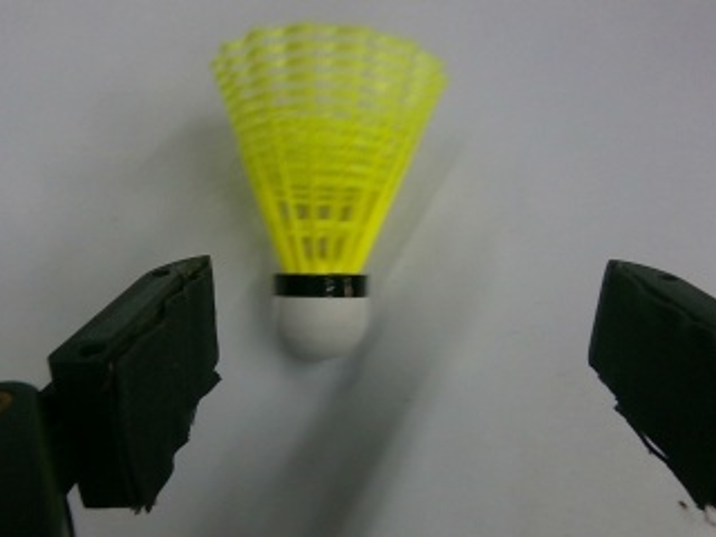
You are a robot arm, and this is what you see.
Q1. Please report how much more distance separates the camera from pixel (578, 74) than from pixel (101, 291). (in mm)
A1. 50 millimetres

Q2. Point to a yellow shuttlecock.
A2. (327, 191)

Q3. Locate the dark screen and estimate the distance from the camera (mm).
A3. I don't see a dark screen.

